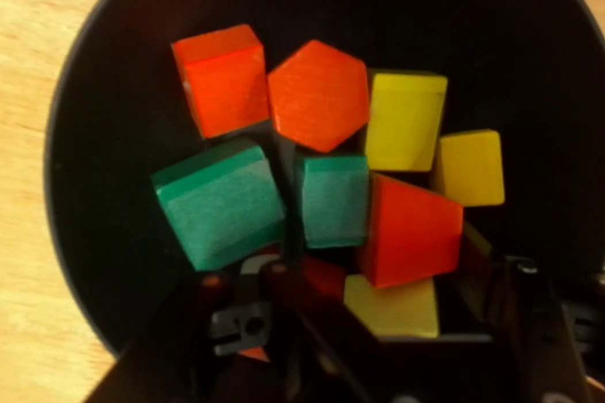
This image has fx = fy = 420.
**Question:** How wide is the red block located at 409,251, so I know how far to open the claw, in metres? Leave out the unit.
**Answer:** 0.032

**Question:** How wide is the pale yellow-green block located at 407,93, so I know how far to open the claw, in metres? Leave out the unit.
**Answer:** 0.025

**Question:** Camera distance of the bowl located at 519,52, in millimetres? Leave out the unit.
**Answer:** 133

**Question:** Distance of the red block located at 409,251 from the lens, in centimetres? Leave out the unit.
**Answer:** 14.6

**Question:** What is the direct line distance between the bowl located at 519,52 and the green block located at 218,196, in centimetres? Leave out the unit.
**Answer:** 10.8

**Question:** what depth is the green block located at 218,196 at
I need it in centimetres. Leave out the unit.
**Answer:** 14.6

